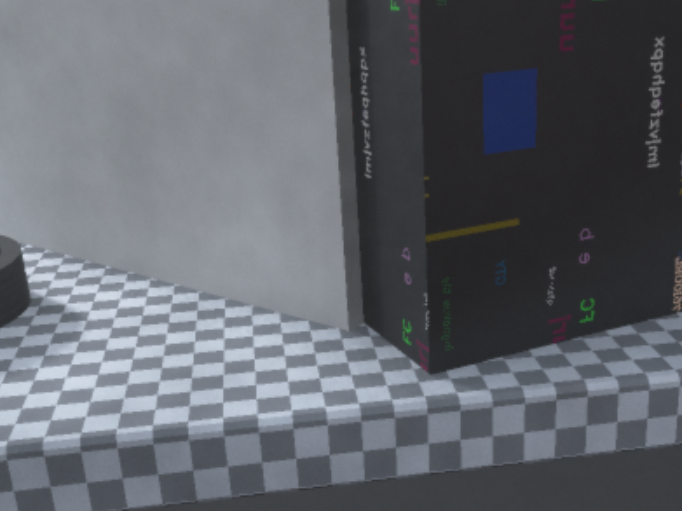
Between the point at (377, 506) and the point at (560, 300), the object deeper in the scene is the point at (377, 506).
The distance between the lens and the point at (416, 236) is 13.8 inches.
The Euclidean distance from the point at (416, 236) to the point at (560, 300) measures 2.6 inches.
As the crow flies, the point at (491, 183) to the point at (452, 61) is 1.8 inches.
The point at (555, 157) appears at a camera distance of 14.0 inches.
